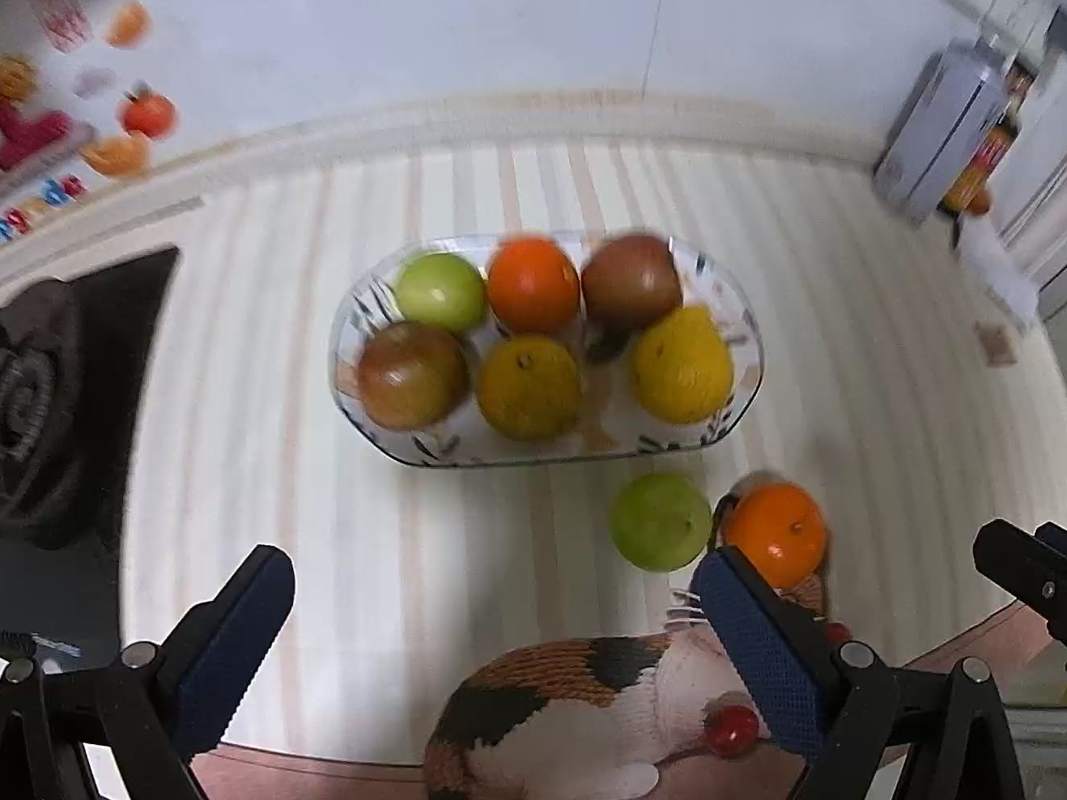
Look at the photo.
Starting at the brown fruit at pixel (411, 374) in the picture, would you move down or up to reach the green apple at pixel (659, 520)?
A: up
B: down
B

is the brown fruit at pixel (411, 374) narrow enough for a gripper opening of 4 centimetres?
A: No
B: Yes
A

Moving the brown fruit at pixel (411, 374) toward the green apple: is that a move to the left or to the right in this view?
A: left
B: right
B

